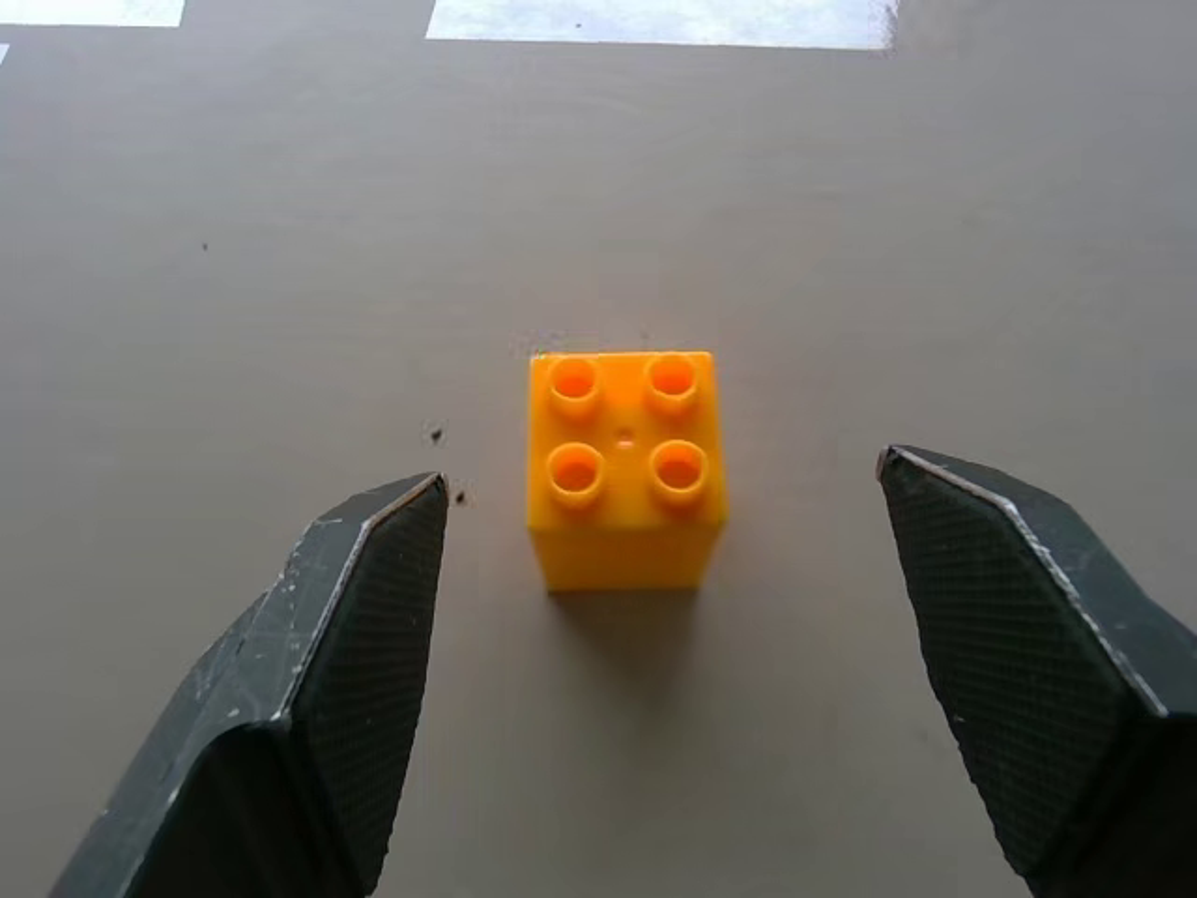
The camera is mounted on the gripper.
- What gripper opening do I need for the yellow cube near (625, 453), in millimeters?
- 29 millimeters or so.
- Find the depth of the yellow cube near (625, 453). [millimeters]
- Around 112 millimeters.
